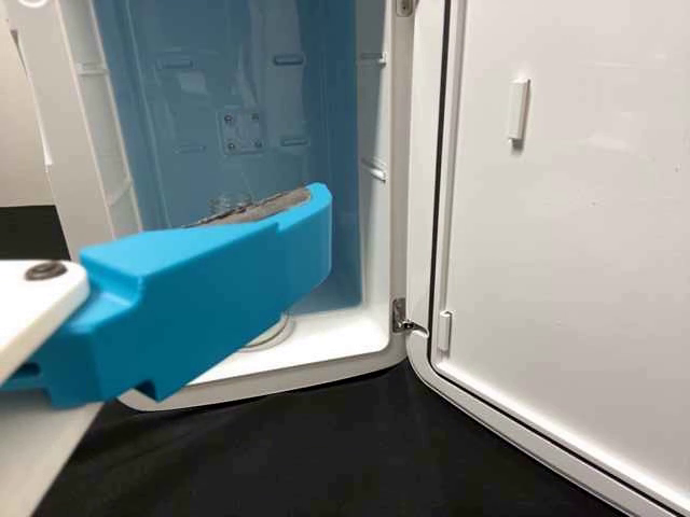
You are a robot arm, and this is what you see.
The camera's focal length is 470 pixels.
Looking through the camera, the point at (214, 111) is about 0.515 m away.
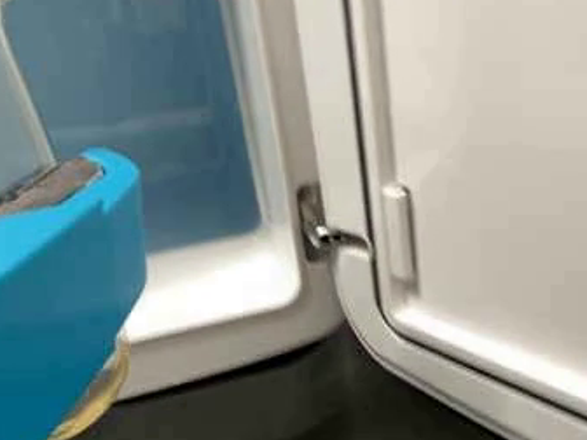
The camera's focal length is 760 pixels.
Looking through the camera, the point at (523, 240) is about 0.229 m away.
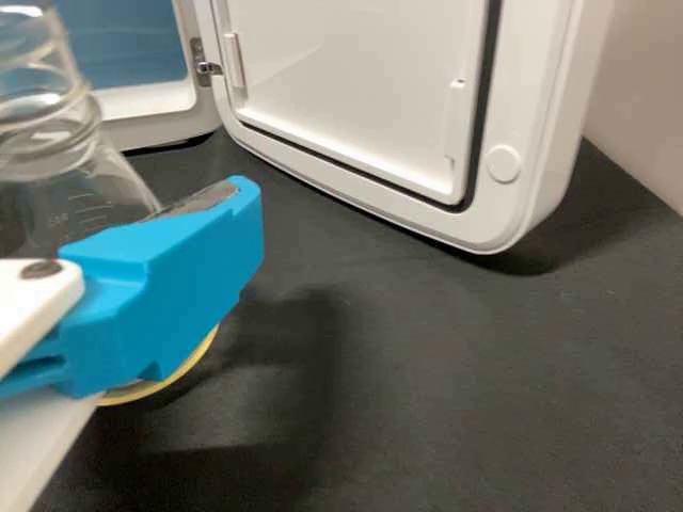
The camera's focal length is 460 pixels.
Looking through the camera, the point at (443, 402) is about 0.171 m away.
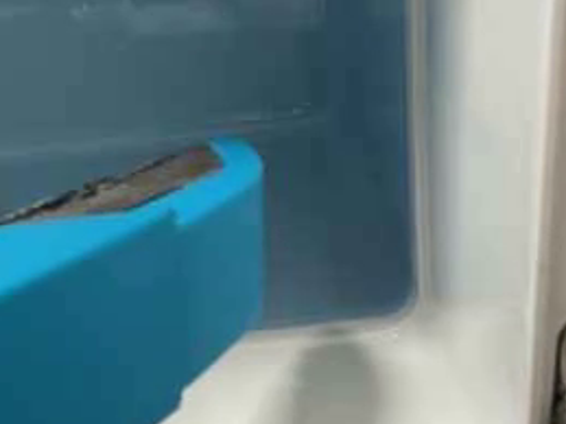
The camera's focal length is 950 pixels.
Looking through the camera, the point at (451, 283) is about 0.192 m away.
